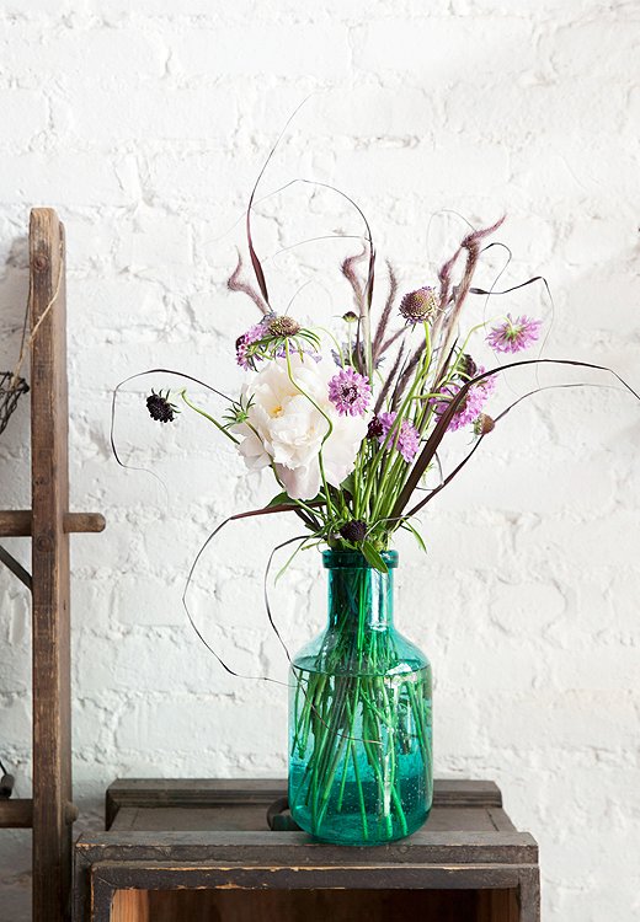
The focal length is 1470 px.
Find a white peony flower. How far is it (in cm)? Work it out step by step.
Location: (298, 427)
Endpoints: (272, 360), (316, 494)
Apparent span = sqrt((316 - 272)^2 + (494 - 360)^2) = 141 px
True span: about 11.8 cm
Distance from the camera = focal length * true span / apparent span = 1470 * 11.8 / 141 = 123.0 cm
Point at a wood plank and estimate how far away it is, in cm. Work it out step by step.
Location: (304, 850)
Endpoints: (75, 850), (537, 850)
Apparent span = 537 - 75 = 462 px
True span: about 40.7 cm
Distance from the camera = focal length * true span / apparent span = 1470 * 40.7 / 462 = 129.5 cm
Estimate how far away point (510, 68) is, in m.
1.552
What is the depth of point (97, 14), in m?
1.547
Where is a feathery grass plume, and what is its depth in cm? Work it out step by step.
Location: (459, 290)
Endpoints: (436, 382), (502, 215)
Apparent span = sqrt((502 - 436)^2 + (382 - 215)^2) = 180 px
True span: about 15.8 cm
Distance from the camera = focal length * true span / apparent span = 1470 * 15.8 / 180 = 129.0 cm
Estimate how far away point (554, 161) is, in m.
1.554
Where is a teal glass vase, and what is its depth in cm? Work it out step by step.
Location: (361, 716)
Endpoints: (358, 553), (361, 843)
Apparent span = sqrt((361 - 358)^2 + (843 - 553)^2) = 290 px
True span: about 25.5 cm
Distance from the camera = focal length * true span / apparent span = 1470 * 25.5 / 290 = 129.3 cm
